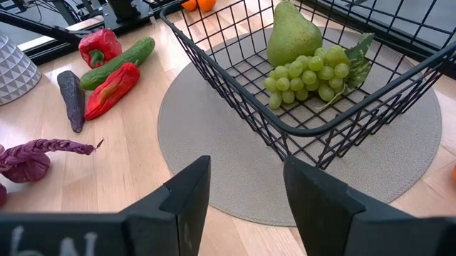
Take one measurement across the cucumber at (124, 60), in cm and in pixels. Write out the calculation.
Actual size ≈ 15.8 cm
Edge pixels: (82, 87), (154, 43)
Size in the image = √((154 - 82)² + (87 - 43)²) = 84 px
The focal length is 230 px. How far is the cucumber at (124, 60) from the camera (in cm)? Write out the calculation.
Distance from the camera = focal length × actual size / size in the image = 230 × 15.8 / 84 = 43.3 cm
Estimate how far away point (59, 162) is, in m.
0.326
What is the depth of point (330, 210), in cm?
6.6
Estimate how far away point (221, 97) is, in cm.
34.6
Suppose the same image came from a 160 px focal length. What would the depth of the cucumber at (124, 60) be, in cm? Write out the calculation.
Distance from the camera = focal length × actual size / size in the image = 160 × 15.8 / 84 = 30.1 cm
